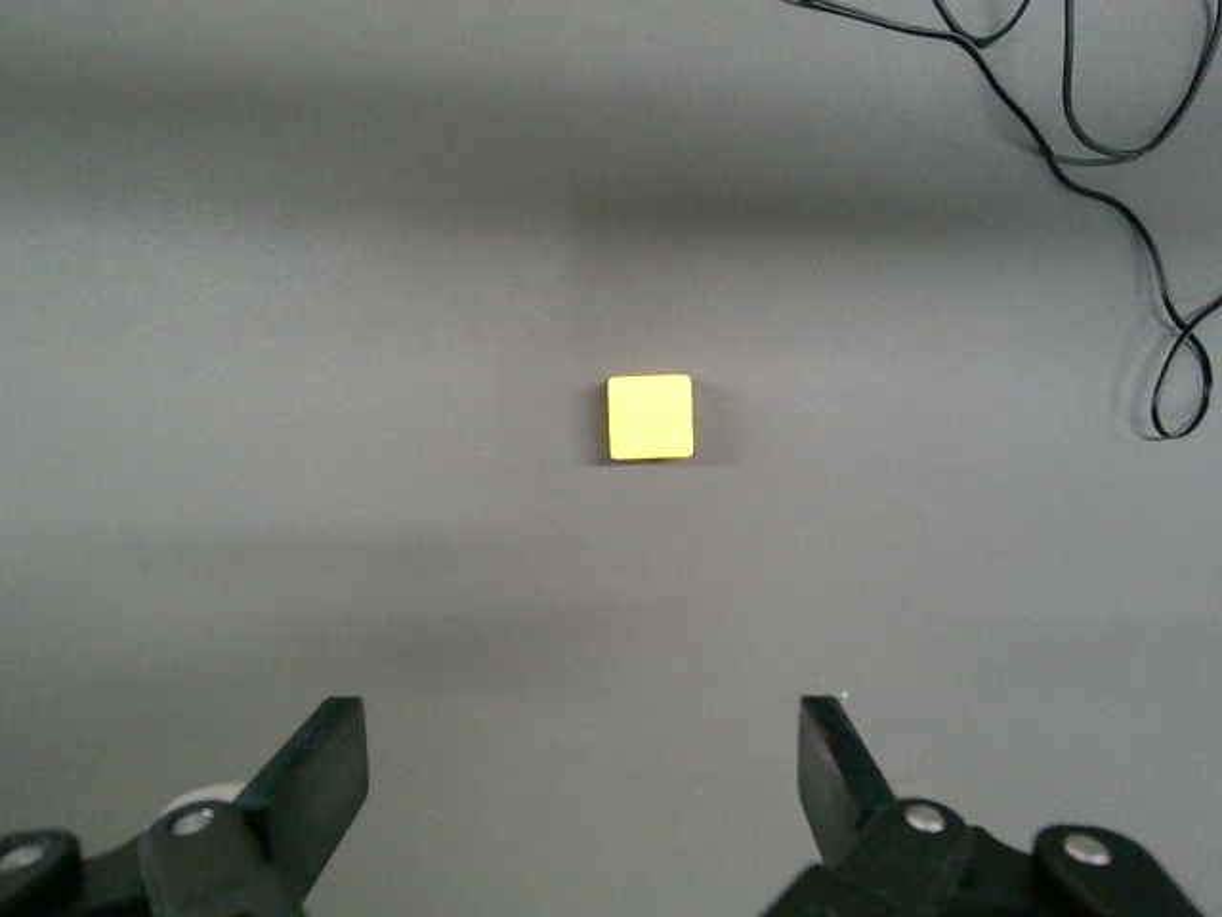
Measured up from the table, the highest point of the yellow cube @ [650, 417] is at 5.2 centimetres.
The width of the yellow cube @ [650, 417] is 5.0 centimetres.
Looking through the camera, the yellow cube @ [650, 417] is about 44.9 centimetres away.
